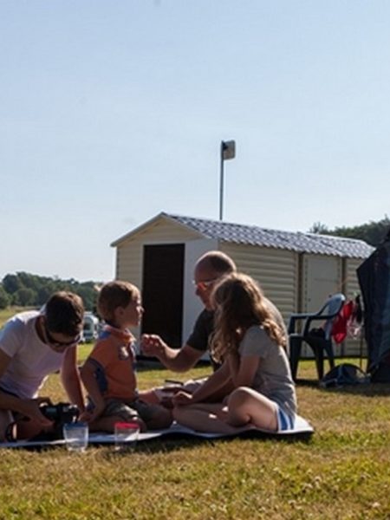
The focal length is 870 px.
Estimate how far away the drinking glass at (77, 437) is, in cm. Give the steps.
Endpoints: (76, 422), (76, 452)
Actual span ≈ 16.5 cm
Span in the image = 452 - 422 = 30 px
Distance from the camera = focal length · actual span / span in the image = 870 · 16.5 / 30 = 478.5 cm
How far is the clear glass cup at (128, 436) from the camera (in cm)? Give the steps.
Endpoints: (126, 422), (126, 450)
Actual span ≈ 16.2 cm
Span in the image = 450 - 422 = 28 px
Distance from the camera = focal length · actual span / span in the image = 870 · 16.2 / 28 = 503.4 cm
